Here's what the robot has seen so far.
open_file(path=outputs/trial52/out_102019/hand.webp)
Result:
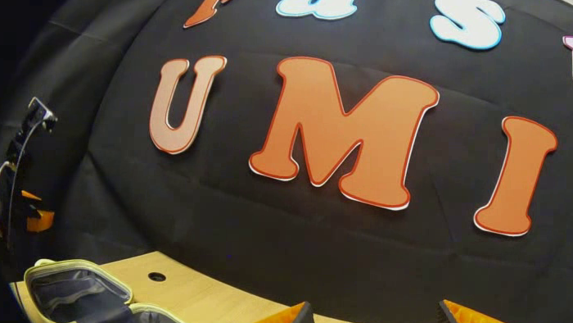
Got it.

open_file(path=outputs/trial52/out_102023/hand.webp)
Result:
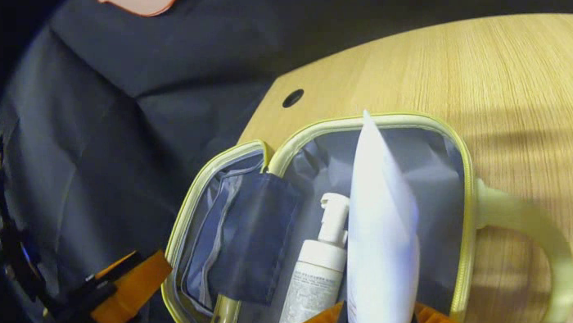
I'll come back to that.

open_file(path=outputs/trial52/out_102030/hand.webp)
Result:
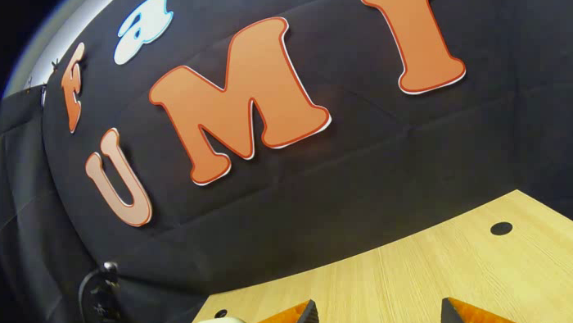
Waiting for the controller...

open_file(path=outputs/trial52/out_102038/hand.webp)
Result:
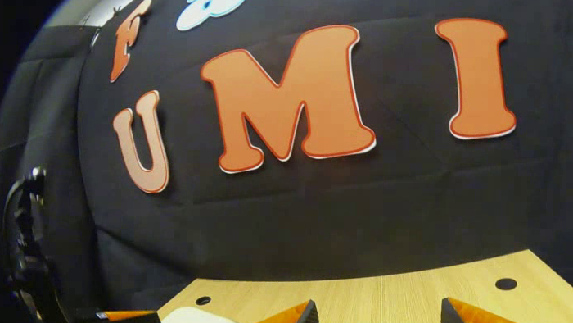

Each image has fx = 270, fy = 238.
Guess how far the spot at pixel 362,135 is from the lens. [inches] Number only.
19.5
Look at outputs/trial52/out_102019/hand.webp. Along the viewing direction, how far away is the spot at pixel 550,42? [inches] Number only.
13.5
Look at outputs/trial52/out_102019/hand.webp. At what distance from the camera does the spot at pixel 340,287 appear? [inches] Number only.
20.8
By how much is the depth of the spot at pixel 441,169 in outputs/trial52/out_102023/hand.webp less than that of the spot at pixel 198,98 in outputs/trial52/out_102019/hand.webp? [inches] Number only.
17.2
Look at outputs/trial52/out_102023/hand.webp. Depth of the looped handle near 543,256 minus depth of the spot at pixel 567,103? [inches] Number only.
-1.2
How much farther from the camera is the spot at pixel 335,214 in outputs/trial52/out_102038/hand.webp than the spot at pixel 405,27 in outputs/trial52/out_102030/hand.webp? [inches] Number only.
5.3
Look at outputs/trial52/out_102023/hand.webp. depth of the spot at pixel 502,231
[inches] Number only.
5.8
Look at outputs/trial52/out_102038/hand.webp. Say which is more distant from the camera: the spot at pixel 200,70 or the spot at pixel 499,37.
spot at pixel 200,70
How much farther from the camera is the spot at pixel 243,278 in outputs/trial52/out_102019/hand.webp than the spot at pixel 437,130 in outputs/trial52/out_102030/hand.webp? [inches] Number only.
5.5
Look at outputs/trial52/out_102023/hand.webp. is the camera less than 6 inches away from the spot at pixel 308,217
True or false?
False.
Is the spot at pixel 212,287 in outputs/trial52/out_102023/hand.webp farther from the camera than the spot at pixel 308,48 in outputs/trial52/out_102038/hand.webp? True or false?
False.
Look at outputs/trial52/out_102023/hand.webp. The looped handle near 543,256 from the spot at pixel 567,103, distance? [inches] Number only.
7.5
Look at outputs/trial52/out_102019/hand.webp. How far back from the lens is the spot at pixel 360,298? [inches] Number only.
20.2
